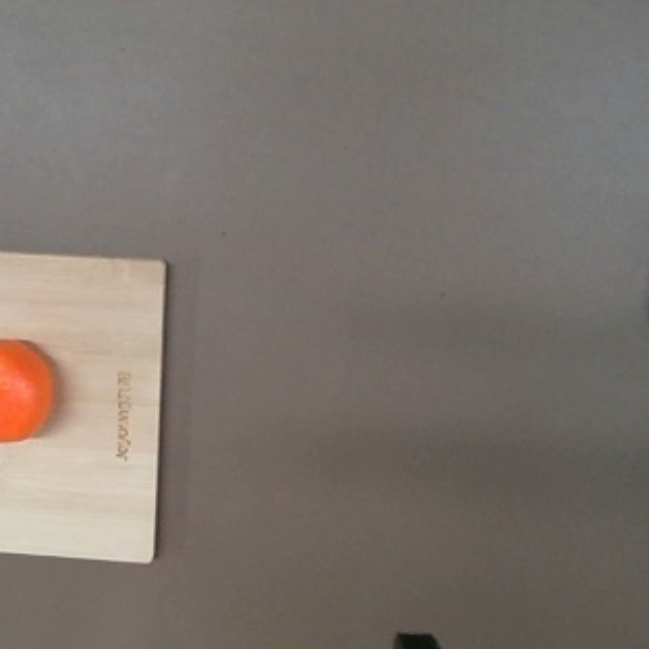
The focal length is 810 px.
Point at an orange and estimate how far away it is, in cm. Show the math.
Pixel: (1, 380)
Edges: (1, 341), (1, 440)
Size in pixels = 440 - 341 = 99 px
Actual size ~ 7.0 cm
Distance from the camera = focal length * actual size / size in pixels = 810 * 7.0 / 99 = 57.3 cm
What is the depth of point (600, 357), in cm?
59.7
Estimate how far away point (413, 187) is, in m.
0.576
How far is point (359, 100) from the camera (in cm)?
56.5
